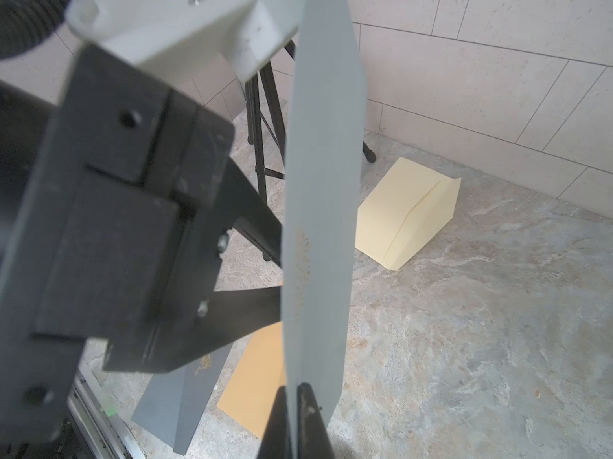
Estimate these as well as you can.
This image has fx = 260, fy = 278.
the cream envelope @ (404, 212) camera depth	51.3 centimeters
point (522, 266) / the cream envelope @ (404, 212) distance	19.5 centimeters
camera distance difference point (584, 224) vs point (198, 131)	38.8 centimeters
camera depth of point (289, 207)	7.6 centimeters
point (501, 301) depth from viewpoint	41.4 centimeters
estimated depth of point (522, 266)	43.7 centimeters
